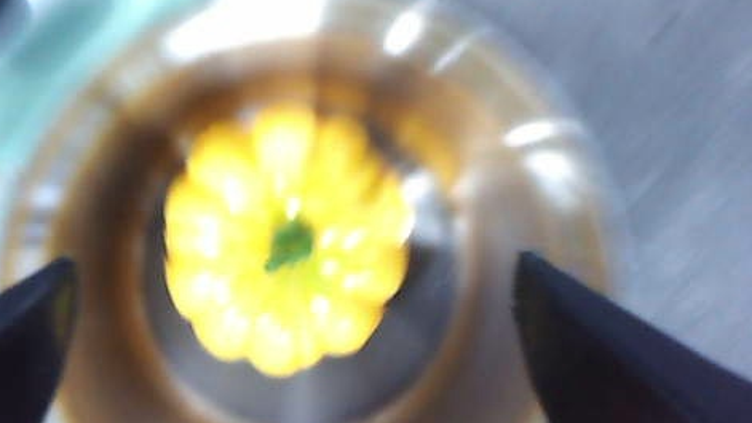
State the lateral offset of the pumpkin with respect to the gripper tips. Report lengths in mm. 3 millimetres to the left, more or less.
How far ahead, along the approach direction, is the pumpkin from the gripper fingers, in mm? Around 73 millimetres forward.
